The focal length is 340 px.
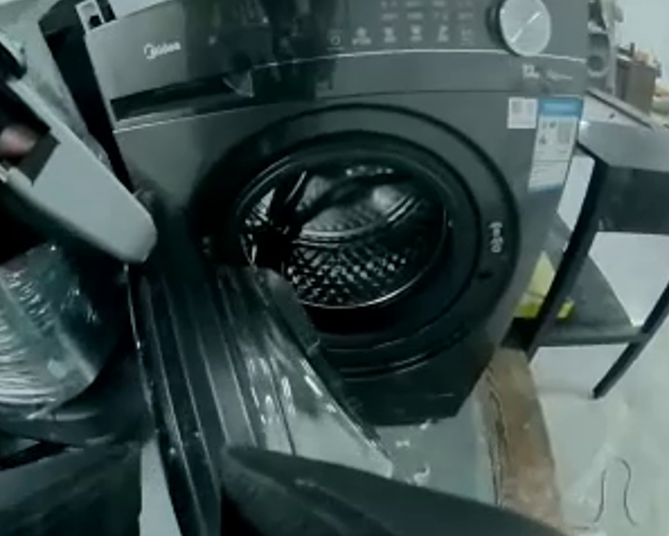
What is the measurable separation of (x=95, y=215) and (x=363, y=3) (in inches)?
13.15

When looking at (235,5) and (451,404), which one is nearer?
(235,5)

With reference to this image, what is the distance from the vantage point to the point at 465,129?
1.287 feet

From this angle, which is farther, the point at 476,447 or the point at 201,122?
the point at 476,447

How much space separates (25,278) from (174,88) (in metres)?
0.43

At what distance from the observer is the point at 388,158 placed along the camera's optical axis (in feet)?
1.38

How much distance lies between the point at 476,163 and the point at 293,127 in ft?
0.72

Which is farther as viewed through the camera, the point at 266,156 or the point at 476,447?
the point at 476,447

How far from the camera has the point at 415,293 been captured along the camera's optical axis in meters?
0.64

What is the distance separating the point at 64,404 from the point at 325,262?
2.289 ft

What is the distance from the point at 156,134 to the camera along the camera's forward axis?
370mm

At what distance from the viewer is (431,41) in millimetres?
335

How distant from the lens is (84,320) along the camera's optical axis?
0.55 m

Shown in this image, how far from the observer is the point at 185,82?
337mm

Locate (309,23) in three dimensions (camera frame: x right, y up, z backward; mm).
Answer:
(-6, 244, -315)

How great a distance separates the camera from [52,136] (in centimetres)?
9.3

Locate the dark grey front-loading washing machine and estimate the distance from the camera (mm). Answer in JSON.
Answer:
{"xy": [406, 14], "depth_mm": 318}

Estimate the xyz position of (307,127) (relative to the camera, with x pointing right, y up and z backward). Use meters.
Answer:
(-0.023, 0.159, -0.383)
